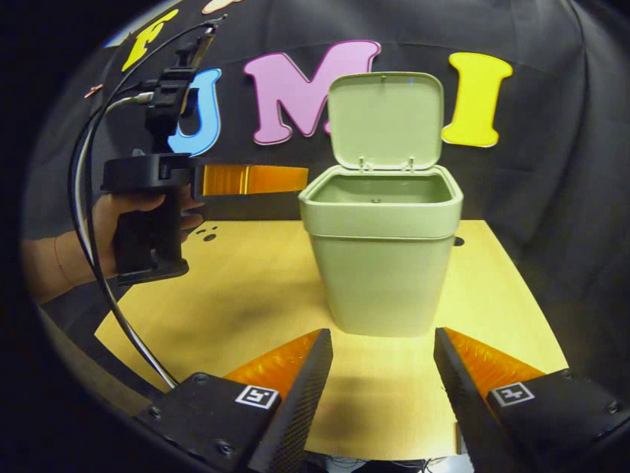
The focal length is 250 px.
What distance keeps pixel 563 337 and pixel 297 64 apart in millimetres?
1263

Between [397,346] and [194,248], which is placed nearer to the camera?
[397,346]

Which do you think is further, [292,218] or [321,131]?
[292,218]

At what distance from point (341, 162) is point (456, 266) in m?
0.372

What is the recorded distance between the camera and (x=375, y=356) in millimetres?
352

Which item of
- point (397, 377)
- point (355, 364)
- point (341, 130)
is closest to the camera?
point (397, 377)

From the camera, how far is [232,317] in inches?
19.78

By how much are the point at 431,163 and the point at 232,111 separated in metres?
0.559

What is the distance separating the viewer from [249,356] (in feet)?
1.313

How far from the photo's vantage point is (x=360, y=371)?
0.334m

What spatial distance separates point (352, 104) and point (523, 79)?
0.460m

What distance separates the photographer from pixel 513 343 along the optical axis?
0.271 m

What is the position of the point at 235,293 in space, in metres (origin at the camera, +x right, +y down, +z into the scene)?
(-0.207, 0.159, 0.577)

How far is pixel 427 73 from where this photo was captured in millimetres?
391

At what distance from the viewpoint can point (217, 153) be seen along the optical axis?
68.5 cm

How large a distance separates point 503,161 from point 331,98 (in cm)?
49.4

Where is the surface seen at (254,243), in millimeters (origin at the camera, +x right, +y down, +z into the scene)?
(-201, 27, 784)

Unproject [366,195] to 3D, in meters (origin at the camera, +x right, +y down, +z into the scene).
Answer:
(0.097, -0.091, 0.457)

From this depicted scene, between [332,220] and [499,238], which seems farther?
[499,238]

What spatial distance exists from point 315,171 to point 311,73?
31.4 centimetres

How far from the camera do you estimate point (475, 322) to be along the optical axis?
13.44 inches

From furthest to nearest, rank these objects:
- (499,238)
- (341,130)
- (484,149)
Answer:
1. (499,238)
2. (484,149)
3. (341,130)

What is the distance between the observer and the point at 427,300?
0.988 feet
